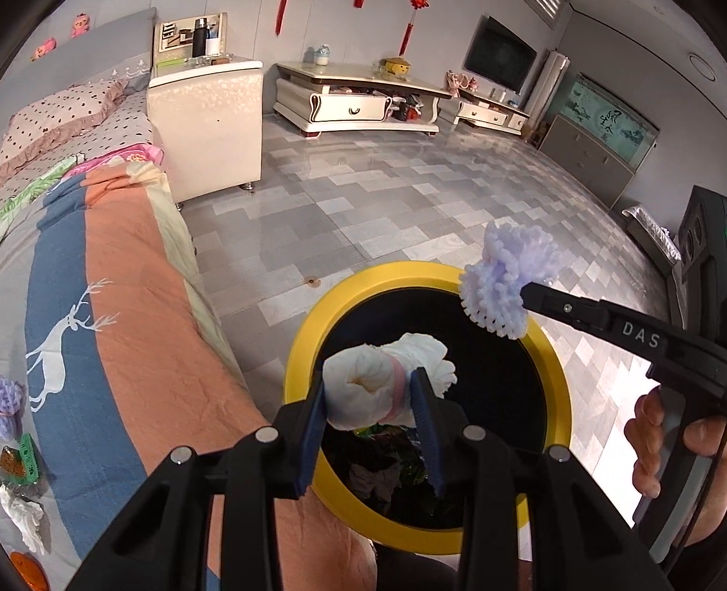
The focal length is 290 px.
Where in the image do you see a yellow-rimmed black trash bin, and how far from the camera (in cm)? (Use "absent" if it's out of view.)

556,364, 25.3 centimetres

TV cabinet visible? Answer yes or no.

Yes.

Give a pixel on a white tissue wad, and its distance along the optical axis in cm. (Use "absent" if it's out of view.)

369,383, 10.7 centimetres

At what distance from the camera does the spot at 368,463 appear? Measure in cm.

36.9

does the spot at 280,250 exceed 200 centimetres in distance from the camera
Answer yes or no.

No.

